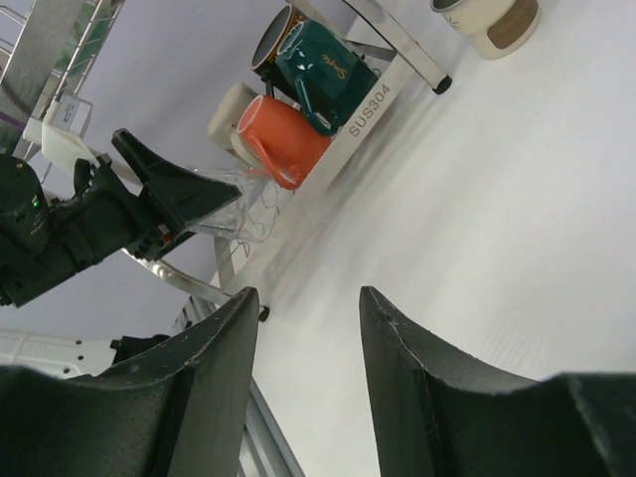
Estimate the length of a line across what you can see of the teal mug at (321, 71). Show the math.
Physical span ≈ 8.3 cm
Edges: (298, 98), (345, 46)
Apparent span = √((345 - 298)² + (98 - 46)²) = 70 px
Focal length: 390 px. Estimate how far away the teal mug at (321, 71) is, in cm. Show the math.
Depth = focal length × physical span / apparent span = 390 × 8.3 / 70 = 46.2 cm
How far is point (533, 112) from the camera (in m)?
0.34
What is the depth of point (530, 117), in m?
0.34
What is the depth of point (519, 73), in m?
0.37
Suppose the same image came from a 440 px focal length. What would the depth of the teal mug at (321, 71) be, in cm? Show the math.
Depth = focal length × physical span / apparent span = 440 × 8.3 / 70 = 52.2 cm
